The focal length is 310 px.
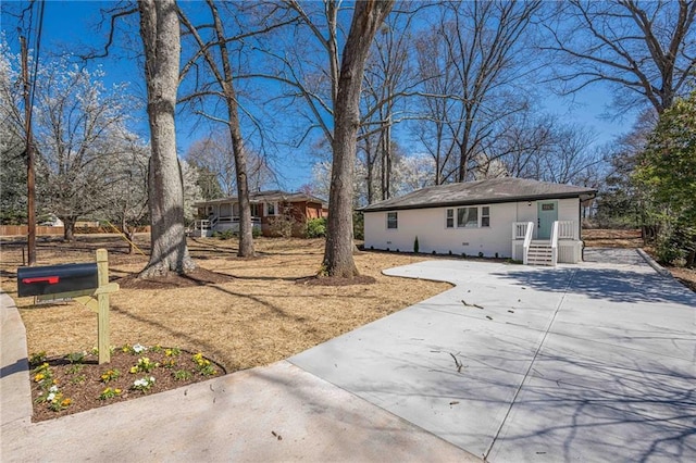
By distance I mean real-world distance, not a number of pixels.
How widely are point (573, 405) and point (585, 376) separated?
62 centimetres

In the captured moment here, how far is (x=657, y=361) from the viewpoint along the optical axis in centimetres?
306

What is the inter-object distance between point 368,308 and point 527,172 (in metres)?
31.6

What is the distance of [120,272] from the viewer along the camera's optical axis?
8.74 m

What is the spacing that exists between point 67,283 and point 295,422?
214 centimetres

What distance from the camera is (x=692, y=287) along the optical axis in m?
6.96

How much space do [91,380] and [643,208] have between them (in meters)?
24.4

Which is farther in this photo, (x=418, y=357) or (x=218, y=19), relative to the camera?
(x=218, y=19)

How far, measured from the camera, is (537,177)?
99.6ft

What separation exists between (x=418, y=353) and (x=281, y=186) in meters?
10.2

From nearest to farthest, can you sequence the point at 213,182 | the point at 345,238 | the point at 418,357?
the point at 418,357, the point at 345,238, the point at 213,182

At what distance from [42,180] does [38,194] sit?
1.16 meters

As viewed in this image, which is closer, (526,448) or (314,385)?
(526,448)

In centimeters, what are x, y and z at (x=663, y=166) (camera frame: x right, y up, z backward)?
(676, 138, -673)

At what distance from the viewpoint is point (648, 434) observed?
2.00 meters

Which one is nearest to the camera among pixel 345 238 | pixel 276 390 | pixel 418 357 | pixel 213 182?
pixel 276 390

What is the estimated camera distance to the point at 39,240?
20500 mm

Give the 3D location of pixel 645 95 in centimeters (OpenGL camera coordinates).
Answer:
(1491, 684, -1576)

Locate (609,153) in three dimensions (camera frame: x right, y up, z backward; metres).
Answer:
(21.13, 6.28, -25.39)

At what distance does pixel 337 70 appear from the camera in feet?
37.7

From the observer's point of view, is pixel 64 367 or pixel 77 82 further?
pixel 77 82

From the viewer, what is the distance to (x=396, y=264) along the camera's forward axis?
11.2 m

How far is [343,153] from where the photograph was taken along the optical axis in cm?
741
